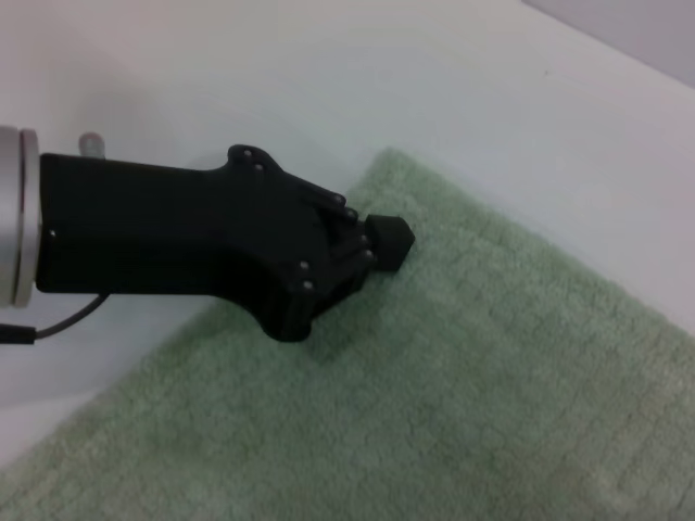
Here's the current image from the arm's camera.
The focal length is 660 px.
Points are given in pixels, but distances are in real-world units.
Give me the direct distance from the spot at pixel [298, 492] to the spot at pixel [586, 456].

0.102 m

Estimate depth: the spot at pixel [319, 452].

0.239 m

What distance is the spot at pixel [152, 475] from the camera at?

0.238 m

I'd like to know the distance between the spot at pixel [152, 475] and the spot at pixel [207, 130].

0.177 m

